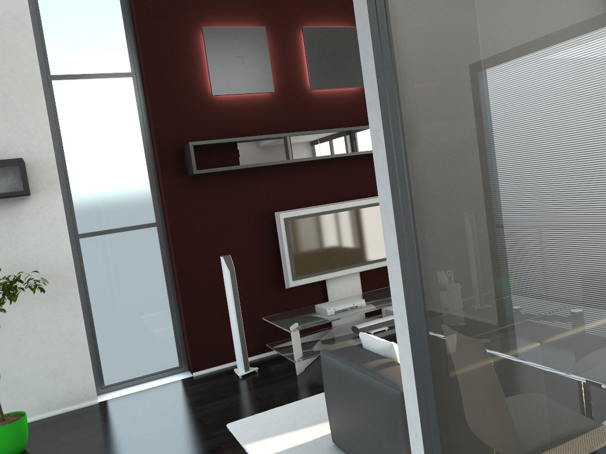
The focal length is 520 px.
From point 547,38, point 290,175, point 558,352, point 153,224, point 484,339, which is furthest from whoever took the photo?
point 290,175

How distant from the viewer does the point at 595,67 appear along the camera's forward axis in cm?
66

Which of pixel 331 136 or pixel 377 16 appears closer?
pixel 377 16

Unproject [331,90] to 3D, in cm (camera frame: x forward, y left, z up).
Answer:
(587, -31, 153)

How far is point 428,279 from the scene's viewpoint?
3.39 ft

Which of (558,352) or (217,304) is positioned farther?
(217,304)

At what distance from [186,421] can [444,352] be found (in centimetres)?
362

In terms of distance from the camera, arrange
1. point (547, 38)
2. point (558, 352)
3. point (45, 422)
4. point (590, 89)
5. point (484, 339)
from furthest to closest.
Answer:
point (45, 422)
point (484, 339)
point (558, 352)
point (547, 38)
point (590, 89)

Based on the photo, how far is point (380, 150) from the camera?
1.11 m

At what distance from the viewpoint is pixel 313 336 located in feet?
18.3

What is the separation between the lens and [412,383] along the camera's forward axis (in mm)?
1138

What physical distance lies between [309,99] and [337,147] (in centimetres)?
66

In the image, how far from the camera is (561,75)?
0.70m

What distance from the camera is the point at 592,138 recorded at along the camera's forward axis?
677mm

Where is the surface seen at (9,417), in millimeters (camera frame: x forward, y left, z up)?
(4064, 2276, -1478)

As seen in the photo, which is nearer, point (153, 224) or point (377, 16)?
point (377, 16)

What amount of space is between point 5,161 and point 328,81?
3.28 metres

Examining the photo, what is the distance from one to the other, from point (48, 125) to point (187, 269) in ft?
5.97

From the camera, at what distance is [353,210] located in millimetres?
5779

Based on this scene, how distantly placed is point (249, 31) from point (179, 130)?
1.28 metres

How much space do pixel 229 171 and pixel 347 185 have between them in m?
1.42

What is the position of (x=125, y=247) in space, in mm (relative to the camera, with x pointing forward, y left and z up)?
(5180, 1755, -207)

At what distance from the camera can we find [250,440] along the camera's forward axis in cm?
370
